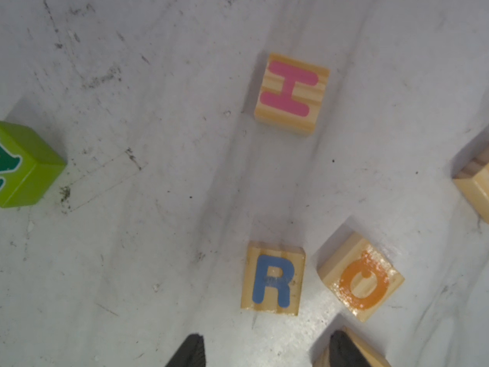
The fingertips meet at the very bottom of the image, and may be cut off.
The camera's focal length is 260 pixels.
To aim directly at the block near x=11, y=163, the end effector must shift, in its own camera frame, up.
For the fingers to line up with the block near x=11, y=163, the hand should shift 12.2 cm to the left.
